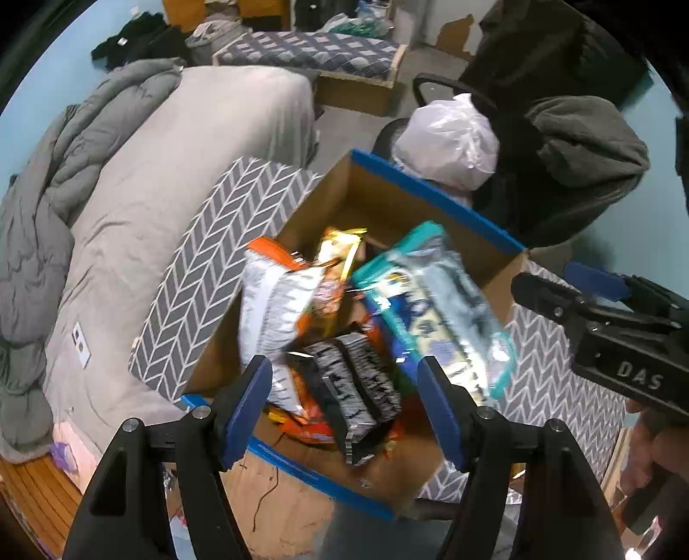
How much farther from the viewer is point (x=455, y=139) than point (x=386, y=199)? about 7.5 inches
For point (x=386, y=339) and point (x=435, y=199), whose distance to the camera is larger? point (x=435, y=199)
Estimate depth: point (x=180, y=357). about 11.6 inches
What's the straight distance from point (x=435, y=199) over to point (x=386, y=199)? about 2.6 inches
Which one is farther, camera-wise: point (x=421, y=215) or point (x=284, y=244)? point (x=421, y=215)
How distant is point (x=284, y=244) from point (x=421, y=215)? about 6.4 inches
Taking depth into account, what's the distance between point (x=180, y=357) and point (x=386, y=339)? about 10.9 inches
